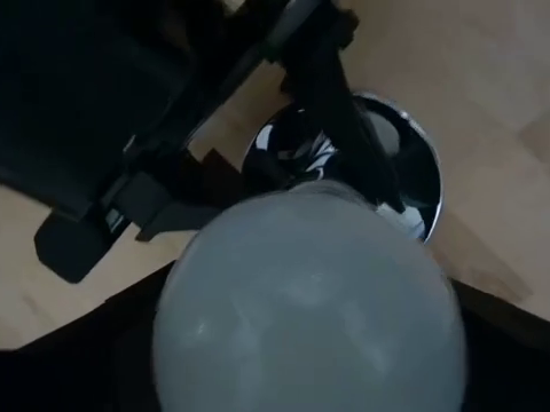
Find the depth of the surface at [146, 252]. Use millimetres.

238mm

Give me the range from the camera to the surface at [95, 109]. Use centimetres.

7.0cm

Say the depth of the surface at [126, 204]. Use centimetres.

13.7cm

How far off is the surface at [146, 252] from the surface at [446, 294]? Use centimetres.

20.3cm

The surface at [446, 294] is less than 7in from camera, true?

Yes

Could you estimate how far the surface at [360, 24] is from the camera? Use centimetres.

17.0cm

